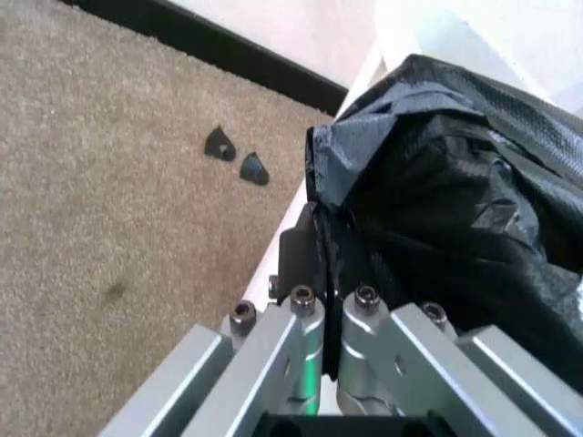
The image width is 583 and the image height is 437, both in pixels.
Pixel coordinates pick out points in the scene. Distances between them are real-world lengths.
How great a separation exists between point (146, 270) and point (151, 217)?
5.0cm

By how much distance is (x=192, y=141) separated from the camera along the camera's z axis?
39.9 centimetres

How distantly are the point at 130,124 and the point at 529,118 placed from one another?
1.274 ft

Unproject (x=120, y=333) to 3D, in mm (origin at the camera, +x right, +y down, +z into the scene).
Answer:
(-155, 76, 264)

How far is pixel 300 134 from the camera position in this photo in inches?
20.91

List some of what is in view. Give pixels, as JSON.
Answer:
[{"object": "bag", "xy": [455, 200]}]

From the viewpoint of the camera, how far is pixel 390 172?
11.1 centimetres

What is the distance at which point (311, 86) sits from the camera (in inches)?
21.89

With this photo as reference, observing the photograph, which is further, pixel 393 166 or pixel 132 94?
pixel 132 94

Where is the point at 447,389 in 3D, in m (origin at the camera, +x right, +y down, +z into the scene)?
(0.033, 0.026, 0.061)

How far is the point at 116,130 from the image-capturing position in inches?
13.62

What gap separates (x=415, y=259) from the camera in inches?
4.43

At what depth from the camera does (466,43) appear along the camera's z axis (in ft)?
0.762

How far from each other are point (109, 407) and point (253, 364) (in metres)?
0.240

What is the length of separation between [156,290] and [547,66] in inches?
33.52

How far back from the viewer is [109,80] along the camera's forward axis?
0.370 m

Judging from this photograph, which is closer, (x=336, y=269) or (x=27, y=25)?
(x=336, y=269)

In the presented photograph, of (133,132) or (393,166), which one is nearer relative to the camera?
(393,166)
